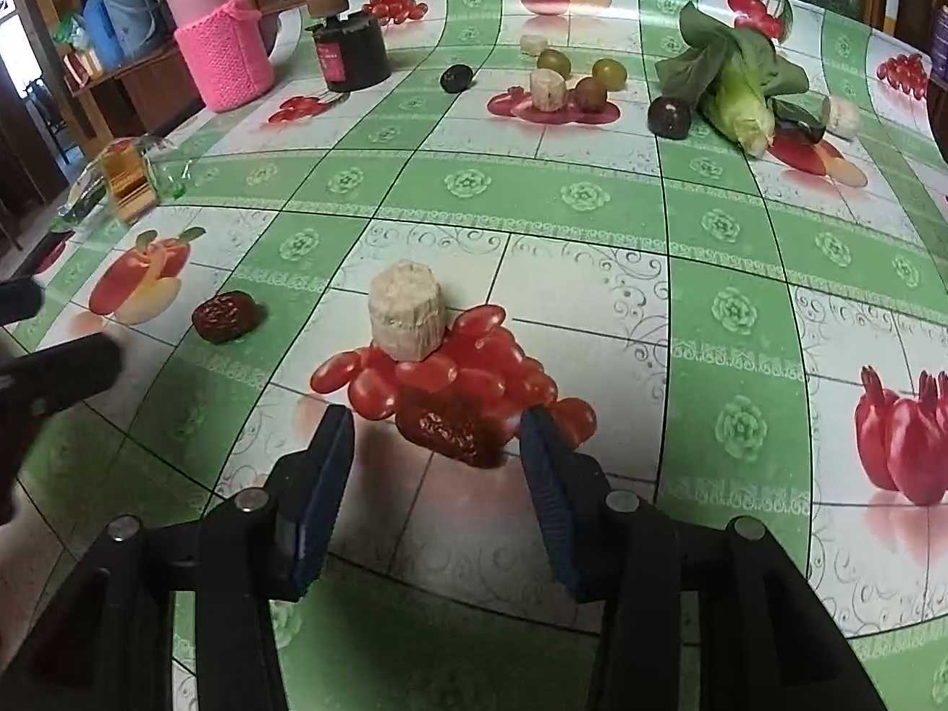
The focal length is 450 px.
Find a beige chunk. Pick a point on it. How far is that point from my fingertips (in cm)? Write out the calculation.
Where the fingertips would meet: pixel (438, 428), depth ≈ 12.9 cm
Beige chunk: pixel (404, 311), depth ≈ 13.5 cm
Ahead = object depth - fingertip depth = 13.5 - 12.9 = 0.6 cm
Right of the fingertips ≈ -1.0 cm
Down from the fingertips ≈ -3.5 cm
Straight-line distance = √(ahead² + right² + down²) = √(0.6² + (-1.0)² + (-3.5)²) = 3.7 cm
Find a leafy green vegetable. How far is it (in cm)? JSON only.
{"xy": [737, 74], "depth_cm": 19.3}
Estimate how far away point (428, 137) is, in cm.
25.4
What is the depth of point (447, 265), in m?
0.180
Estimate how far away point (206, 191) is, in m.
0.265
